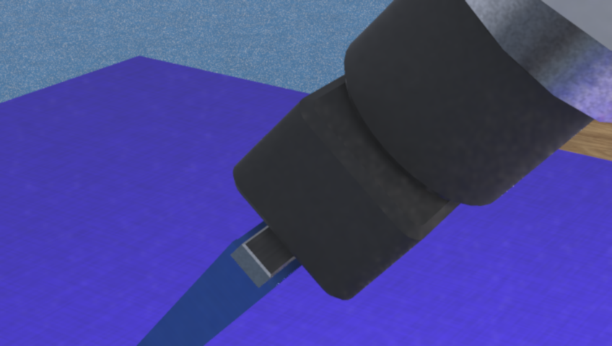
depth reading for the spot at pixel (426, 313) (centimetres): 103.3
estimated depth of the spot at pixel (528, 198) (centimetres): 126.8
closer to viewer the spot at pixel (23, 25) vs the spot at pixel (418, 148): spot at pixel (418, 148)
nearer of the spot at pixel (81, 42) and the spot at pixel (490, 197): spot at pixel (490, 197)
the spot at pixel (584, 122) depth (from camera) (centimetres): 32.9
